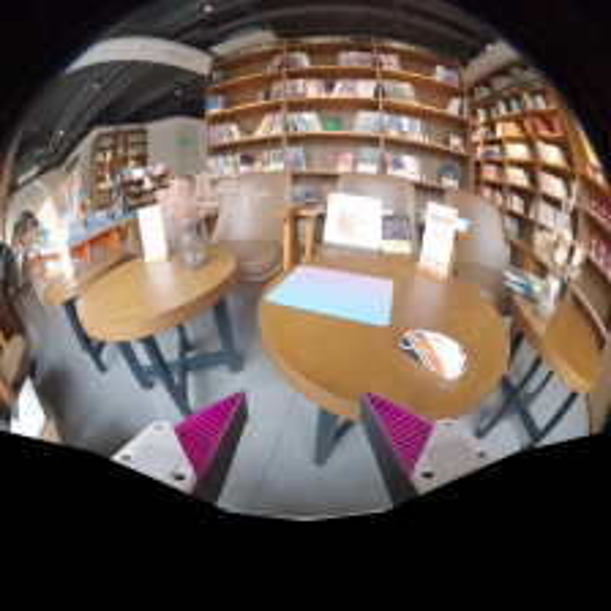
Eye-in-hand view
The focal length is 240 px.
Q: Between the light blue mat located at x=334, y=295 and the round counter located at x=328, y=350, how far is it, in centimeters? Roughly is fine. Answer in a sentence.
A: The distance from the round counter located at x=328, y=350 to the light blue mat located at x=334, y=295 is 18 centimeters.
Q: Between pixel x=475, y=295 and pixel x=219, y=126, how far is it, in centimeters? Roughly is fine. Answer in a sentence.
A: The distance from pixel x=219, y=126 to pixel x=475, y=295 is 252 centimeters.
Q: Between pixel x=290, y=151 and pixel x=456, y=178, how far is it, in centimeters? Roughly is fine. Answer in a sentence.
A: The distance from pixel x=456, y=178 to pixel x=290, y=151 is 158 centimeters.
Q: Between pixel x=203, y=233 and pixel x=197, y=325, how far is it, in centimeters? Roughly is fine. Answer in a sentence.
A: The distance from pixel x=197, y=325 to pixel x=203, y=233 is 69 centimeters.
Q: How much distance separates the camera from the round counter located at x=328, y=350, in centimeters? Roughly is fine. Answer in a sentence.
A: The estimated depth of the round counter located at x=328, y=350 from the camera is 38 centimeters.
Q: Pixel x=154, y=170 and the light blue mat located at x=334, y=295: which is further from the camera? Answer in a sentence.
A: Between pixel x=154, y=170 and the light blue mat located at x=334, y=295, the one lying at greater depth is pixel x=154, y=170.
